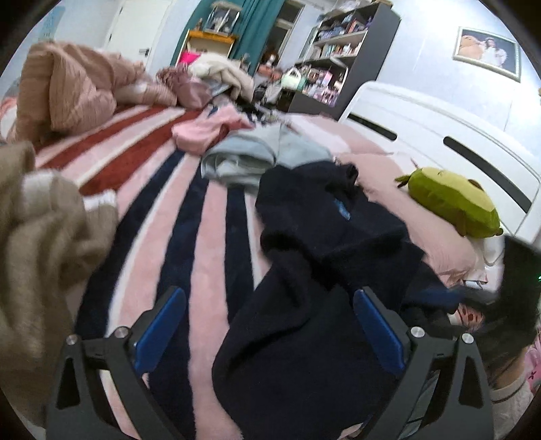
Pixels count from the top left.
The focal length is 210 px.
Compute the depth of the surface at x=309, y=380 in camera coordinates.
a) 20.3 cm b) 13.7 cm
b

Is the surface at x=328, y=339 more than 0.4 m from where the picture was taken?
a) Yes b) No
b

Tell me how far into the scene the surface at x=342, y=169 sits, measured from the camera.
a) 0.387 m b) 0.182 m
a

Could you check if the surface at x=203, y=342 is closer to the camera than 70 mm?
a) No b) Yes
a

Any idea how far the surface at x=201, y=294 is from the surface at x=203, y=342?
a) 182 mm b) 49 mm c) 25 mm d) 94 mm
b

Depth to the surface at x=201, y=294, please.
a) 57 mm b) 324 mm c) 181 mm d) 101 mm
c

